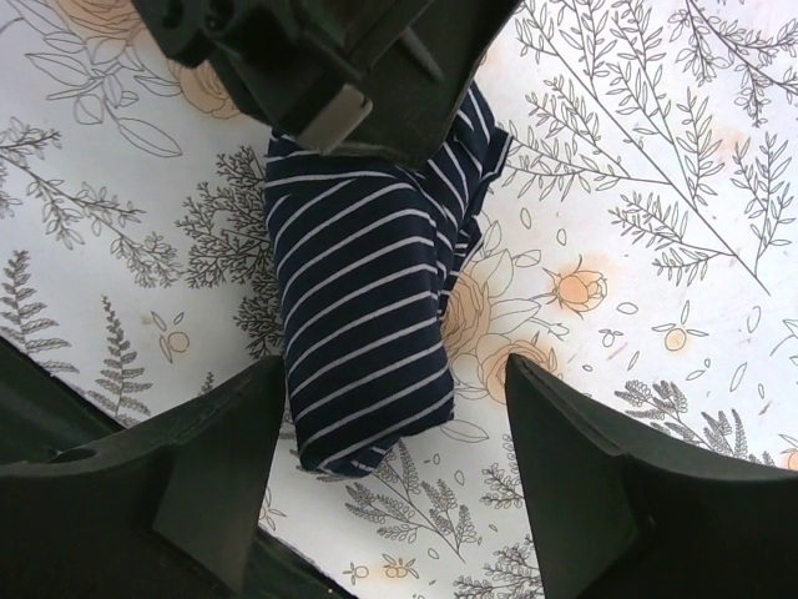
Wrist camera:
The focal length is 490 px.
Ignoring sideways offset, the striped cloth @ x=375, y=237 is ahead of the fingertips along the gripper's axis by 6 mm.
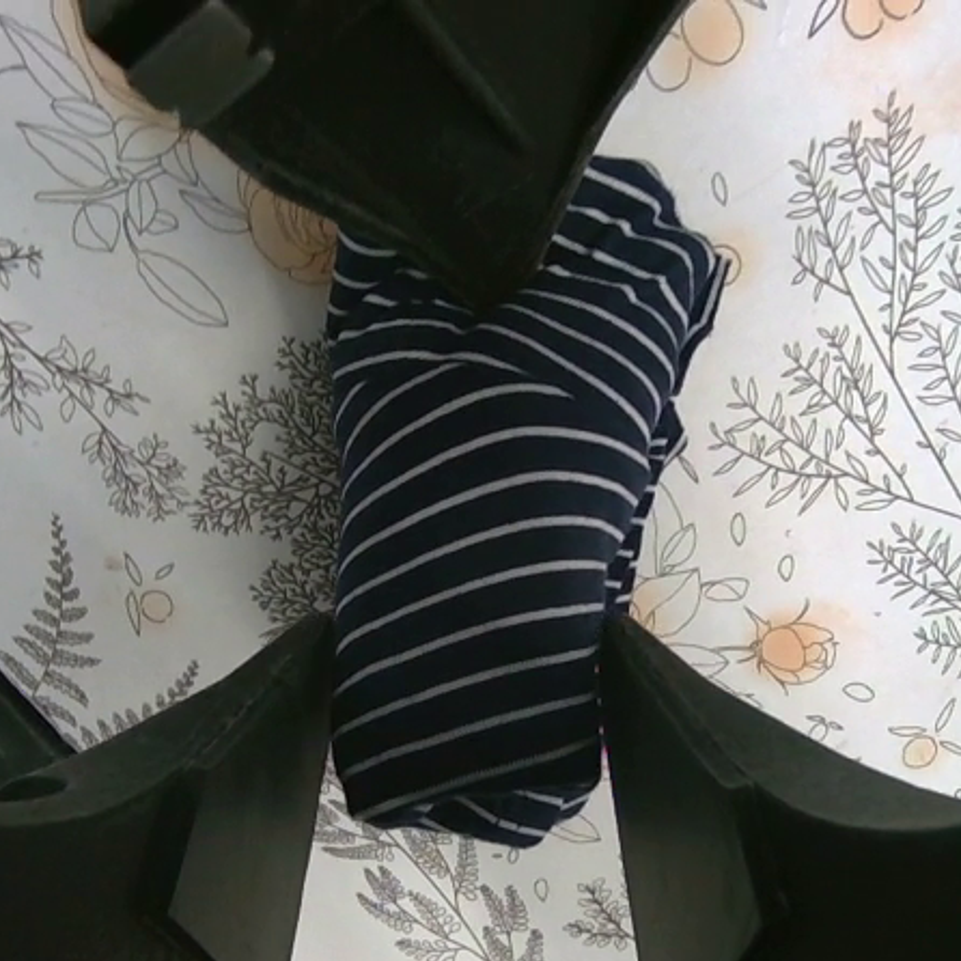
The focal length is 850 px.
Ignoring sideways offset, the striped cloth @ x=509, y=436 is ahead of the fingertips along the gripper's axis by 16 mm.
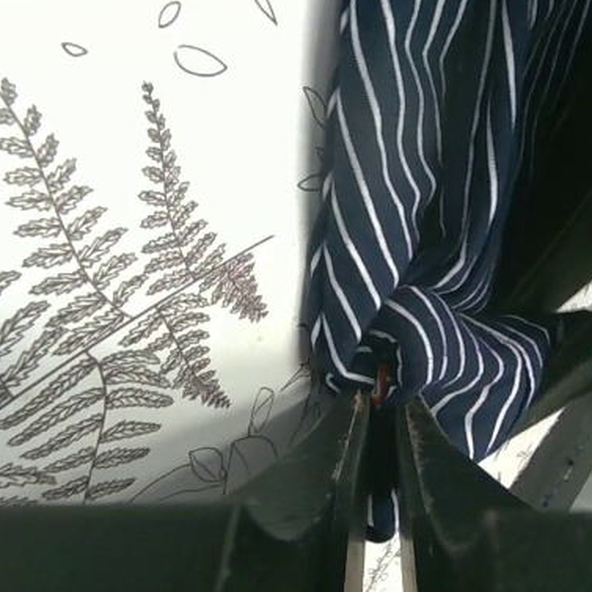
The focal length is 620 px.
Ignoring sideways offset, the striped cloth @ x=459, y=32 is ahead of the fingertips along the gripper's axis by 51 mm.
